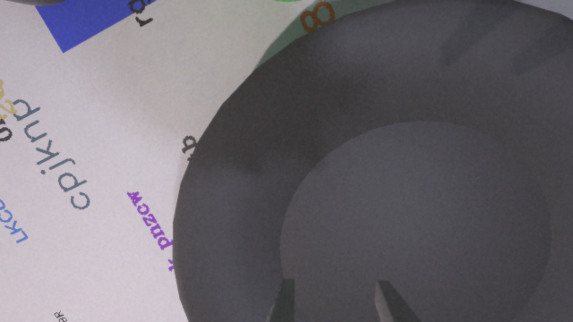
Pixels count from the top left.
(1) In the wrist camera image, what side-to-side and up-down translation aligns the tool tip with the plate seen at (390, 172)?
Solution: 2.9 centimeters to the right and 1.4 centimeters up
(2) Horizontal and vertical move so the jaws point at pixel (221, 73)?
Solution: 4.1 centimeters to the left and 5.3 centimeters up
(3) Is pixel (168, 203) positioned less than 6 centimeters from the arm's fingertips? True or false?
Solution: false
(4) what sideways move puts the gripper in line with pixel (397, 226)?
Solution: 3.4 centimeters to the right
